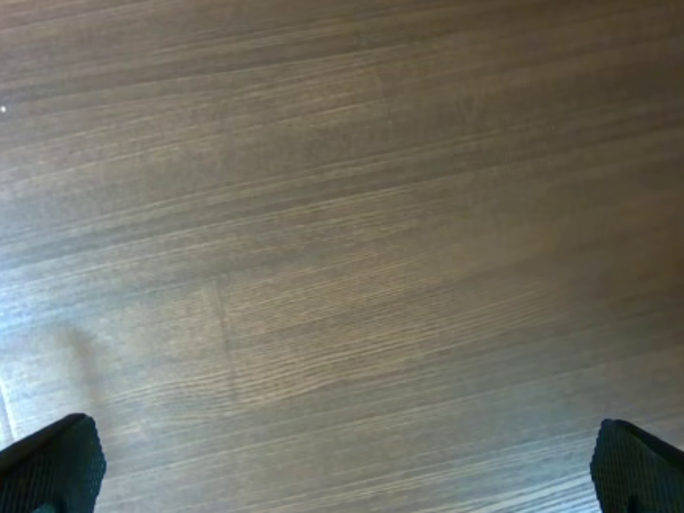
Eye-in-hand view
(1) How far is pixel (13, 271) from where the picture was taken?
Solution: The depth is 390 mm.
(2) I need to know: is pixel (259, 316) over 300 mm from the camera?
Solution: yes
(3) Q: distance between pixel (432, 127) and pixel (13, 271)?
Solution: Roughly 347 mm.
